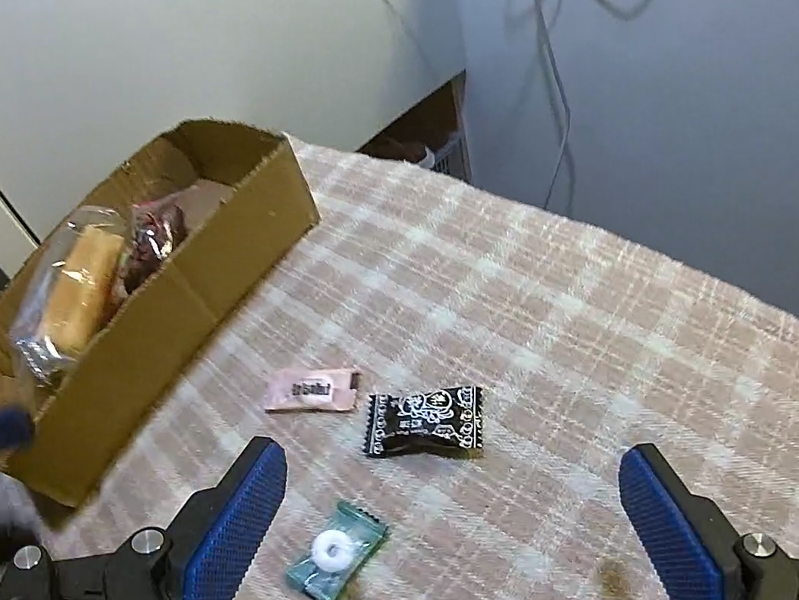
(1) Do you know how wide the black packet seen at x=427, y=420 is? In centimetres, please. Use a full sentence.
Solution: The width of the black packet seen at x=427, y=420 is 2.6 cm.
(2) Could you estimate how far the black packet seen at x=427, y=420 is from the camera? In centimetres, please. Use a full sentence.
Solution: Looking through the camera, the black packet seen at x=427, y=420 is about 19.1 cm away.
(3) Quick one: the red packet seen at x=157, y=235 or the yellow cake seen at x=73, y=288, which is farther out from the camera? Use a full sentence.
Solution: Checking the yellow cake seen at x=73, y=288 against the red packet seen at x=157, y=235, the farther from the camera turns out to be the red packet.
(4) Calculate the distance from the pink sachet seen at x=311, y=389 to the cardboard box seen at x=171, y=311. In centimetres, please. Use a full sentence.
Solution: The straight-line distance between the pink sachet seen at x=311, y=389 and the cardboard box seen at x=171, y=311 is 8.9 cm.
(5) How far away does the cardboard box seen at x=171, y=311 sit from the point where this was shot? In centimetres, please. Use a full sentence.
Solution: Relative to the camera, the cardboard box seen at x=171, y=311 sits at a depth of 21.6 cm.
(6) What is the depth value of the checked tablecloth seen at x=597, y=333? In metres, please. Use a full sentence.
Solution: In this image, the depth of the checked tablecloth seen at x=597, y=333 is roughly 0.215 m.
